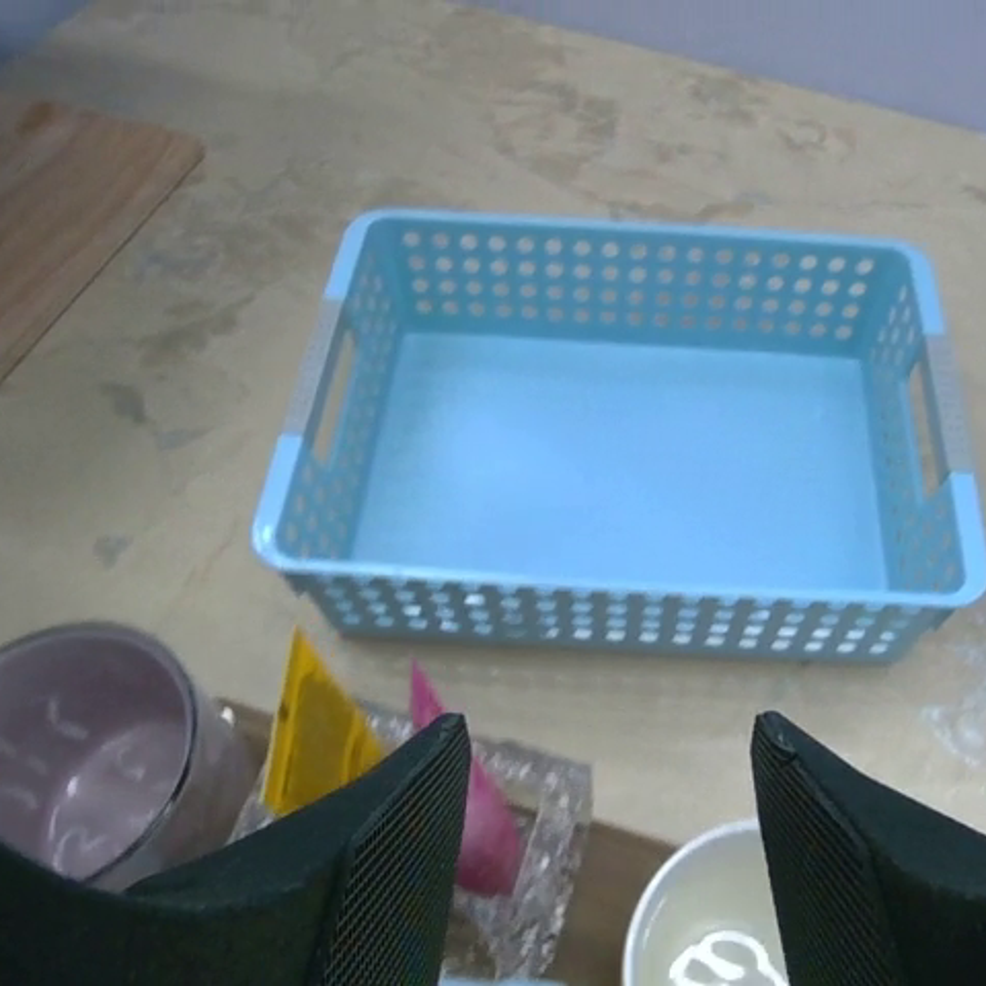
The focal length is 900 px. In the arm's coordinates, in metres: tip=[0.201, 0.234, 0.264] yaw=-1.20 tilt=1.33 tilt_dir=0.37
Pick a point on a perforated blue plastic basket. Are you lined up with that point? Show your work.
Perforated blue plastic basket: at (625, 452)
Going straight down, the gripper lands at: (610, 940)
Offset right in the picture ≈ 0.008 m
Offset up in the picture ≈ 0.241 m
Picture right, in the arm's axes = (cos(yaw), sin(yaw)) = (cos(-1.20), sin(-1.20)) = (0.362, -0.932)
Picture up, in the arm's axes = (-sin(yaw), cos(yaw)) = (0.932, 0.362)
Move = offset right × picture right + offset up × picture up = 0.008 × (0.362, -0.932) + 0.241 × (0.932, 0.362) = (0.228, 0.080) m
Target = tip + move = (0.201, 0.234) + (0.228, 0.080) = (0.429, 0.314) m
Length of the move = √(0.228² + 0.080²) = 0.242 m
Lined up (within 0.02 m)? 0.242 ≥ 0.02, so no
